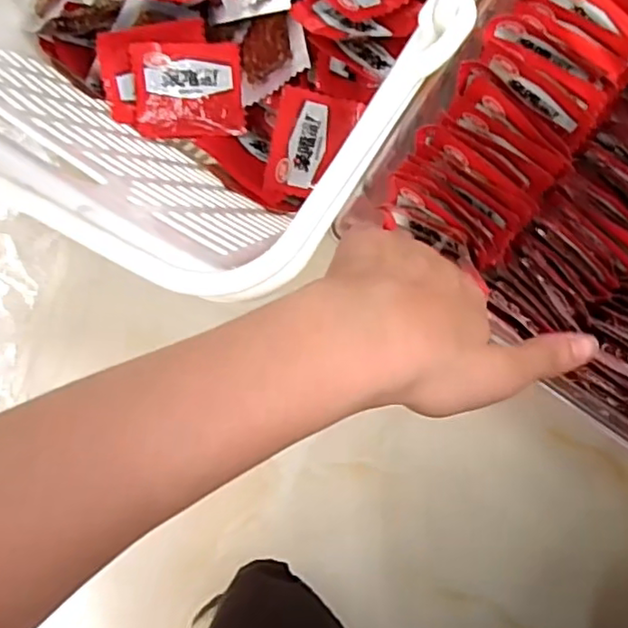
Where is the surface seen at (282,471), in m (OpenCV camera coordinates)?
(-0.023, 0.117, 0.477)

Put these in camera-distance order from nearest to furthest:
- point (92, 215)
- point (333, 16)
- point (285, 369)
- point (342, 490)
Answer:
point (285, 369), point (92, 215), point (333, 16), point (342, 490)

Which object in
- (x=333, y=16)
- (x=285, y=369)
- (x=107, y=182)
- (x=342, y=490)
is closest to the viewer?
(x=285, y=369)

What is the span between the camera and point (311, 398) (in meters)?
0.21

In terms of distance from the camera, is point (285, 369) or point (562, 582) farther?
point (562, 582)

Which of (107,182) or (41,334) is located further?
(41,334)

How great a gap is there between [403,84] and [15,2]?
0.31 m

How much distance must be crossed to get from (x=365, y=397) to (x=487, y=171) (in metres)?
0.18

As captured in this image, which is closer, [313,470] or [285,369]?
[285,369]

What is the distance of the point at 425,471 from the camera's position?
470 millimetres

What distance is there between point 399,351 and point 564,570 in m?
0.32

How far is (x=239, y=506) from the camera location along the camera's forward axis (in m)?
0.49

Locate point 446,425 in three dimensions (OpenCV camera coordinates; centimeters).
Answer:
(10.0, 8.3, 46.8)

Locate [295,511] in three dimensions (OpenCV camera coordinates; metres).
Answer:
(-0.013, 0.147, 0.477)

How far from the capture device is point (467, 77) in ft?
1.10

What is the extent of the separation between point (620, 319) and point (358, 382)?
239 millimetres

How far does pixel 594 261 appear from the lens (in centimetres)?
37.2

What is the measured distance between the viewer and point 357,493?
0.47 meters

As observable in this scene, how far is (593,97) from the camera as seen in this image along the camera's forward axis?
0.33m

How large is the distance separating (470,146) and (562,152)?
0.161ft

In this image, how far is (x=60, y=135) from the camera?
320mm

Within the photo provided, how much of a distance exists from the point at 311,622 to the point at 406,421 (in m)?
0.16

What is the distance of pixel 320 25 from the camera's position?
14.85 inches
